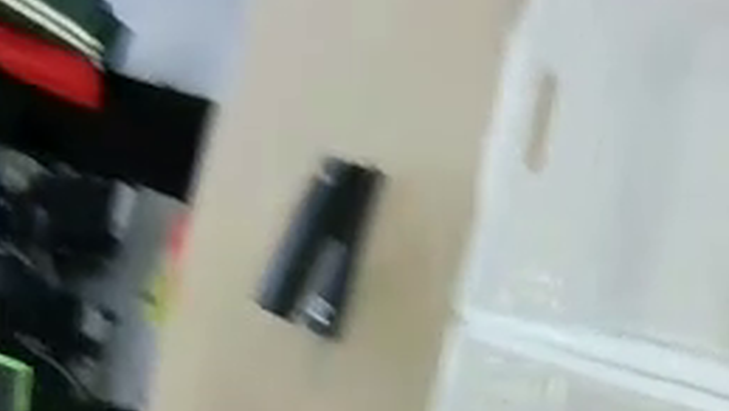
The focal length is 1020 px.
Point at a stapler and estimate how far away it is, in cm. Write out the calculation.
Position in the image: (319, 243)
Edges: (296, 321), (341, 158)
Apparent size = √((341 - 296)² + (321 - 158)²) = 169 px
Actual size ≈ 11.1 cm
Distance from the camera = focal length × actual size / apparent size = 1020 × 11.1 / 169 = 67.0 cm
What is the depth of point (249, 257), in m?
0.80
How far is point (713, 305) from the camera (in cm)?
46.8
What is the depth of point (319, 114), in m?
0.76
